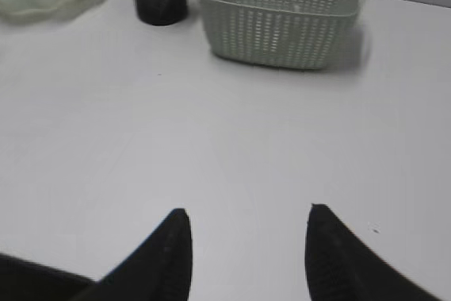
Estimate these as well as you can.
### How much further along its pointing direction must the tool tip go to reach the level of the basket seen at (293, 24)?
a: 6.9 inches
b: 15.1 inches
b: 15.1 inches

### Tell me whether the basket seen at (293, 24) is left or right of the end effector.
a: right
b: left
a: right

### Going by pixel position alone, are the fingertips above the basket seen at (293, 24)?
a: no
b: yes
a: no

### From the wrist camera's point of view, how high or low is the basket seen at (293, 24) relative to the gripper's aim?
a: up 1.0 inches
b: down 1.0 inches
a: up 1.0 inches

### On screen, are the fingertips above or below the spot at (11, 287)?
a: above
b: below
a: above

